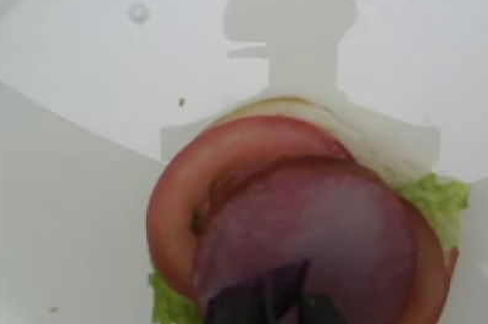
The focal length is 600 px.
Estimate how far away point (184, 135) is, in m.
0.19
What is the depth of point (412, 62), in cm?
18.1
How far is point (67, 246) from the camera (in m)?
0.20
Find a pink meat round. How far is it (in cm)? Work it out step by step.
Location: (326, 213)
Edges: (212, 218), (413, 267)
Size in pixels = sqrt((413 - 212)**2 + (267 - 218)**2) = 207 px
Actual size ~ 5.6 cm
Depth = focal length * actual size / size in pixels = 600 * 5.6 / 207 = 16.2 cm
